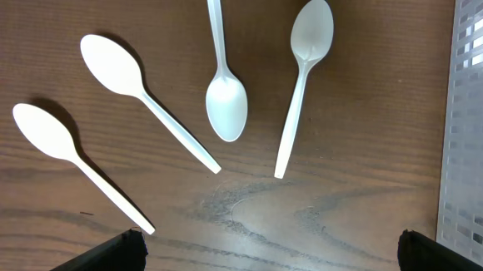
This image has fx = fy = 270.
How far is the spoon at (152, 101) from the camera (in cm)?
24.2
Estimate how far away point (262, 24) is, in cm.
24.8
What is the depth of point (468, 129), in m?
0.212
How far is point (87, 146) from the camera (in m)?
0.260
